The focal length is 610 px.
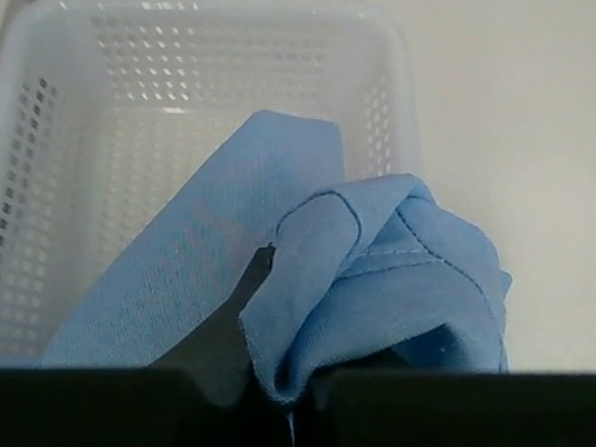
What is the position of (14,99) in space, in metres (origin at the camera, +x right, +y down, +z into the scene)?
(-0.179, -0.078, 0.375)

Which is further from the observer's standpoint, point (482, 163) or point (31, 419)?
point (482, 163)

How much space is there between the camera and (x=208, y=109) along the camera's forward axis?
48.0cm

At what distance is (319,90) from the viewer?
45.7 cm

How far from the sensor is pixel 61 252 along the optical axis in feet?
1.431

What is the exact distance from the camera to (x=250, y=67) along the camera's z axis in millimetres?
443

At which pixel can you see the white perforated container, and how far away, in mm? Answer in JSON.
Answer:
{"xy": [200, 61], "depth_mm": 439}

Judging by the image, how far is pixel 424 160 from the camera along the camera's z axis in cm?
48.1

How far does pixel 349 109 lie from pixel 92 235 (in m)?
0.214

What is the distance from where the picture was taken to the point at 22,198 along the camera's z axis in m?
0.392

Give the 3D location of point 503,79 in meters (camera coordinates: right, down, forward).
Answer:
(0.174, -0.122, 0.504)

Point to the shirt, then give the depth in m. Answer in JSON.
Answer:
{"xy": [370, 262], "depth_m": 0.105}

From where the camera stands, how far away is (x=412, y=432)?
3.3 centimetres

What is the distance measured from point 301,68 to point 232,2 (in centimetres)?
7.3

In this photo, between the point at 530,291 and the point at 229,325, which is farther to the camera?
the point at 530,291

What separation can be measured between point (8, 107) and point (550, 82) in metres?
0.419

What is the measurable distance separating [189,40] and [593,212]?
1.106 feet

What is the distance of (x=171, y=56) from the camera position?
43.5 cm
